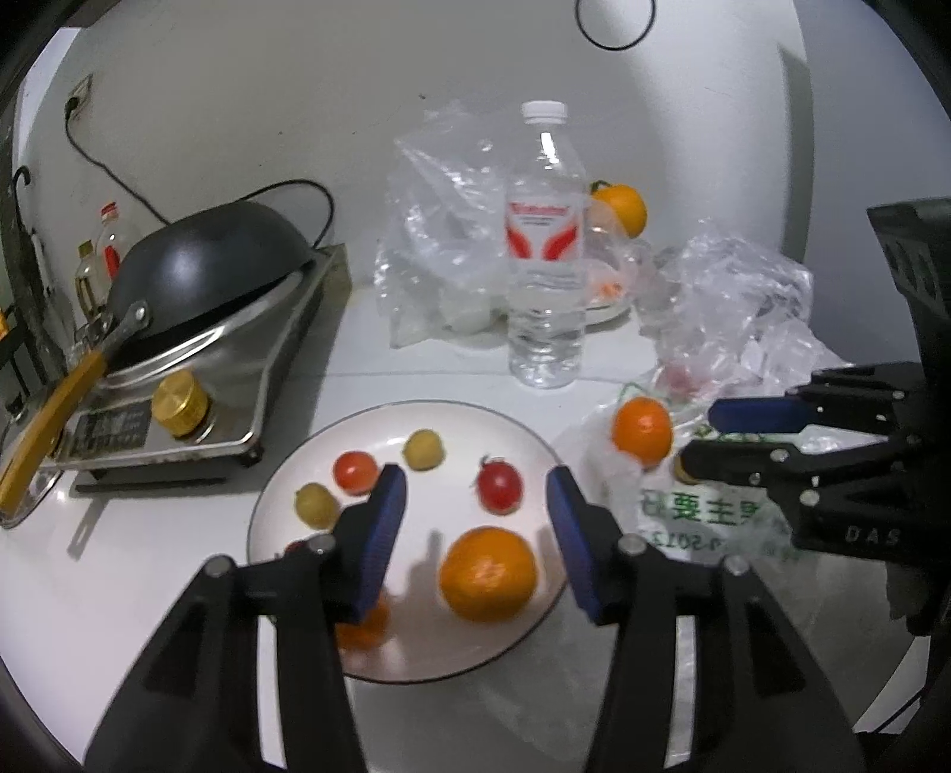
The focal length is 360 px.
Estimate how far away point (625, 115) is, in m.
0.452
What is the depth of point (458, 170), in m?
0.262
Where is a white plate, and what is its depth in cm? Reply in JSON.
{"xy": [431, 645], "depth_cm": 13.0}
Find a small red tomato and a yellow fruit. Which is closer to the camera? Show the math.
Small red tomato: pixel (500, 481), depth ≈ 18.9 cm
Yellow fruit: pixel (487, 572), depth ≈ 12.7 cm
Compare the depths: 12.7 < 18.9
Closer to the camera: yellow fruit
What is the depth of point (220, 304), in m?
0.277
